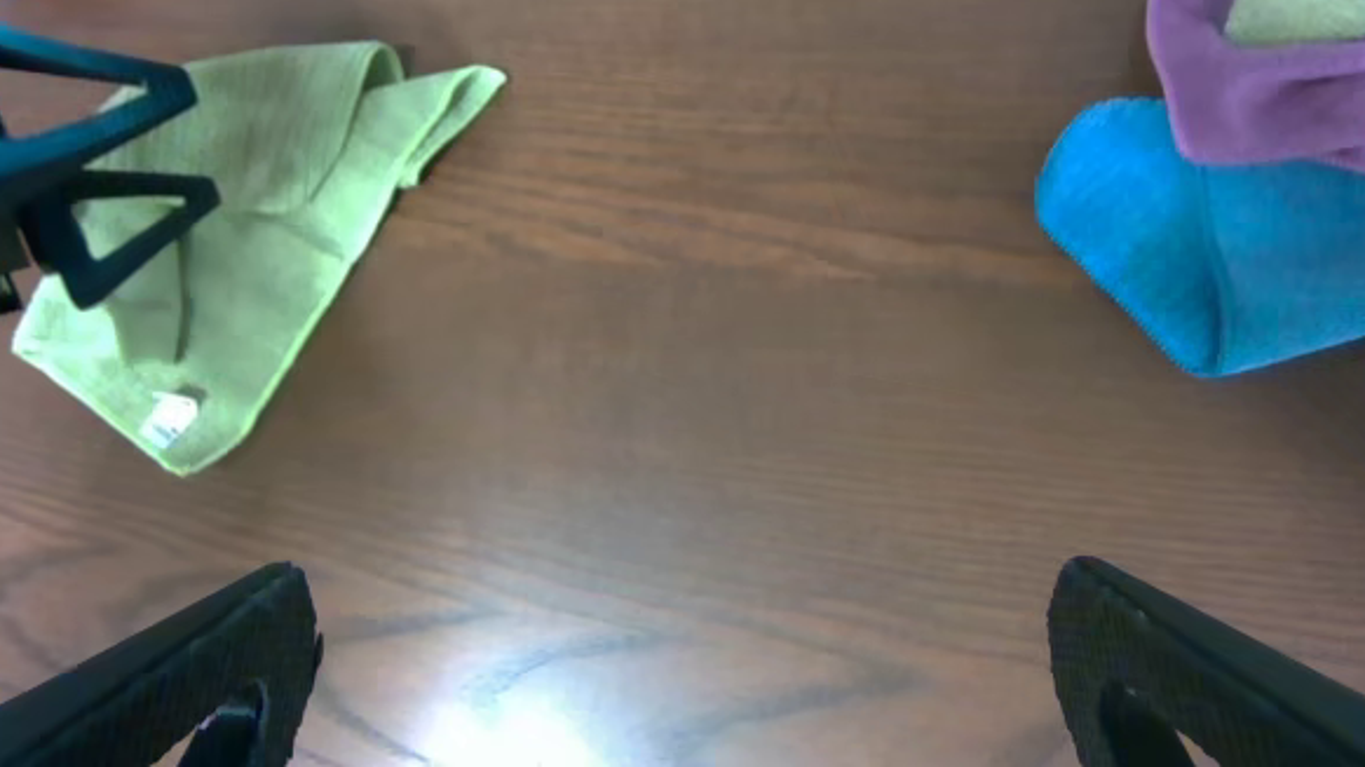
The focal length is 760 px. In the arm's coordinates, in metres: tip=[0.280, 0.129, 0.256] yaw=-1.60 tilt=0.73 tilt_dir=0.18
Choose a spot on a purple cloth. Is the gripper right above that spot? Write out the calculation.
Purple cloth: at (1326, 99)
Spot straight below the gripper: (780, 580)
Gap right in the picture: about 0.233 m
Gap up in the picture: about 0.194 m
Picture right, in the arm's axes = (cos(yaw), sin(yaw)) = (cos(-1.60), sin(-1.60)) = (-0.029, -1.000)
Picture up, in the arm's axes = (-sin(yaw), cos(yaw)) = (1.000, -0.029)
Move = gap right * picture right + gap up * picture up = 0.233 * (-0.029, -1.000) + 0.194 * (1.000, -0.029) = (0.187, -0.239) m
Goal = tip + move = (0.280, 0.129) + (0.187, -0.239) = (0.467, -0.110) m
Distance to move = sqrt(0.187^2 + (-0.239)^2) = 0.303 m
Lined up (within 0.02 m)? 0.303 >= 0.02, so no
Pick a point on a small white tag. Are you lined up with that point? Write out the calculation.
Small white tag: at (174, 413)
Spot straight below the gripper: (780, 580)
Gap right in the picture: about -0.333 m
Gap up in the picture: about 0.083 m
Picture right, in the arm's axes = (cos(yaw), sin(yaw)) = (cos(-1.60), sin(-1.60)) = (-0.029, -1.000)
Picture up, in the arm's axes = (-sin(yaw), cos(yaw)) = (1.000, -0.029)
Move = gap right * picture right + gap up * picture up = -0.333 * (-0.029, -1.000) + 0.083 * (1.000, -0.029) = (0.093, 0.331) m
Goal = tip + move = (0.280, 0.129) + (0.093, 0.331) = (0.373, 0.460) m
Distance to move = sqrt(0.093^2 + 0.331^2) = 0.344 m
Lined up (within 0.02 m)? 0.344 >= 0.02, so no
